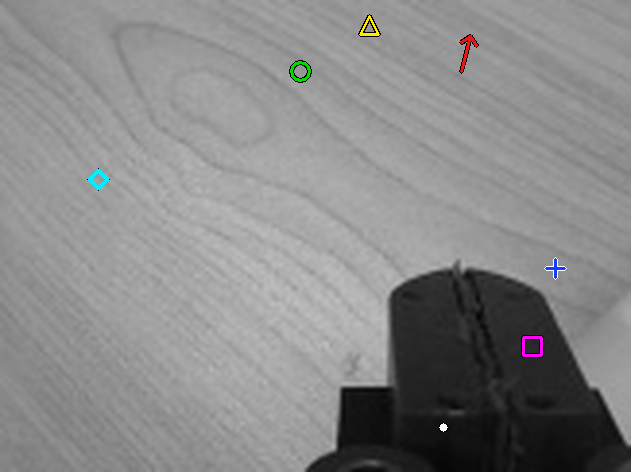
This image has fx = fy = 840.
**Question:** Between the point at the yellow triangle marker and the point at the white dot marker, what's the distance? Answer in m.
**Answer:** 0.110 m.

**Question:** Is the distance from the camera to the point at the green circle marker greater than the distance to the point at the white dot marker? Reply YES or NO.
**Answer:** YES.

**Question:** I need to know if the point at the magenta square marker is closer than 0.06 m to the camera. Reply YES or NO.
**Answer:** NO.

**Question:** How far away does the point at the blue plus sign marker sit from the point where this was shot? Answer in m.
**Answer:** 0.135 m.

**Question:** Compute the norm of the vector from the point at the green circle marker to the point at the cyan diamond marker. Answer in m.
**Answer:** 0.043 m.

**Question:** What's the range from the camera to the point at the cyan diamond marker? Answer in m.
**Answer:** 0.161 m.

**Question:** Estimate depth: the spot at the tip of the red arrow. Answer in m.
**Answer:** 0.161 m.

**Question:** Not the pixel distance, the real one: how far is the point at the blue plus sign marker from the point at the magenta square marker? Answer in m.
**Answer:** 0.051 m.

